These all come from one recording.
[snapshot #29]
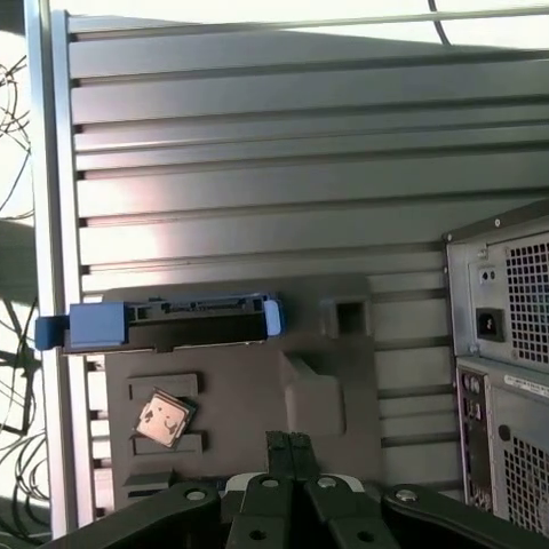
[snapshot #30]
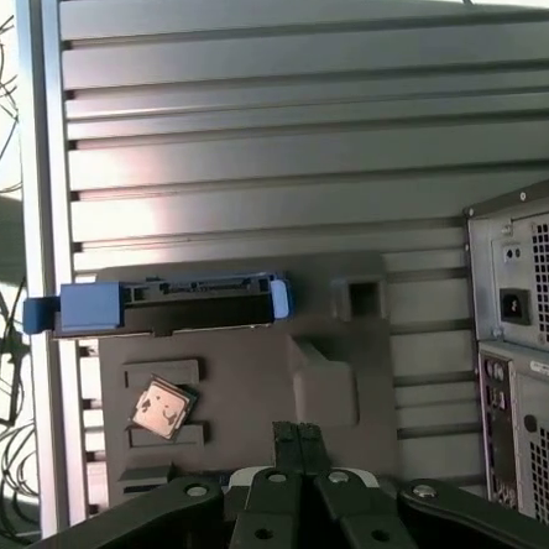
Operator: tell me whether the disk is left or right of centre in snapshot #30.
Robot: left
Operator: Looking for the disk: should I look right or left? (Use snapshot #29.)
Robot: left
